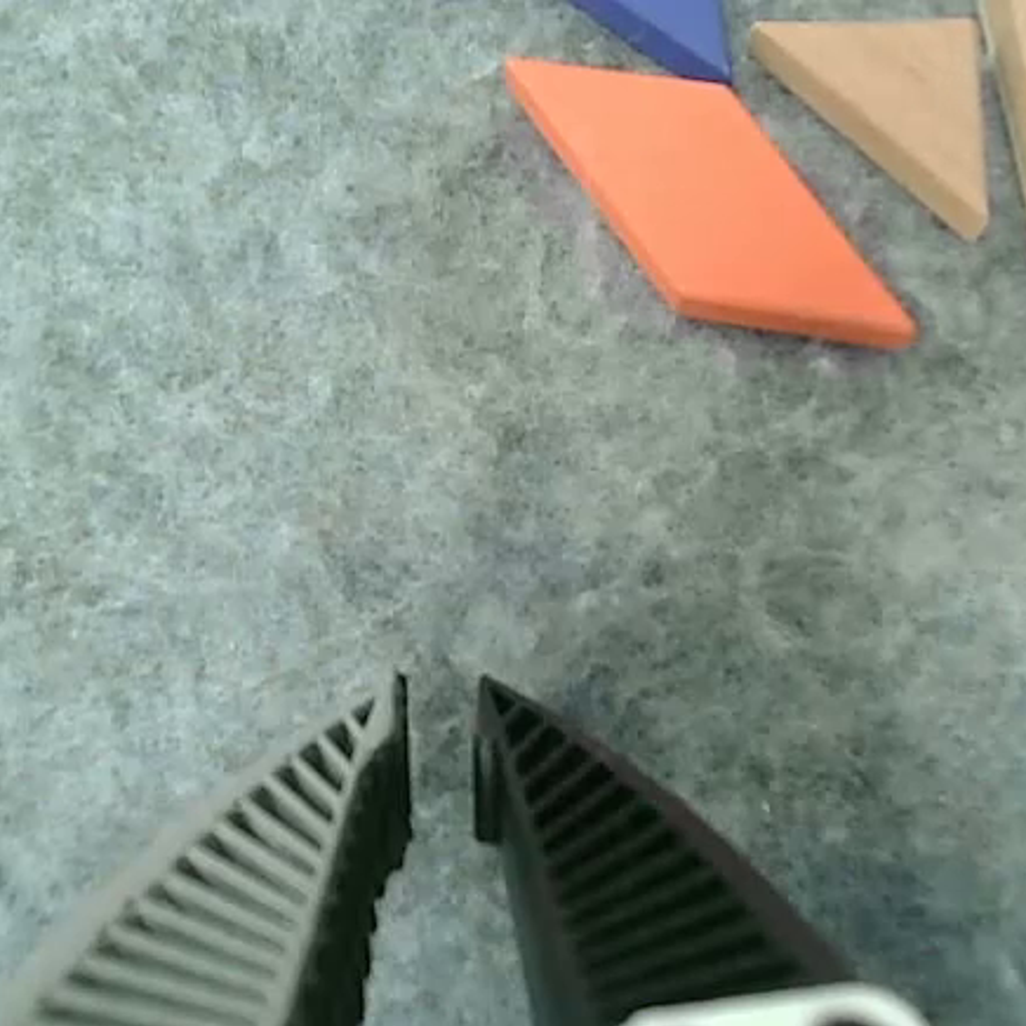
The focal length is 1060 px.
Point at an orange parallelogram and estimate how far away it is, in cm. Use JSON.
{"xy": [714, 198], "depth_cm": 15.4}
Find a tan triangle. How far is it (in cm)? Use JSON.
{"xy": [902, 107], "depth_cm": 15.9}
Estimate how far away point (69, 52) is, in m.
0.175
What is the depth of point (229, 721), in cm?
14.7
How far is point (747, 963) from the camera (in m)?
0.084
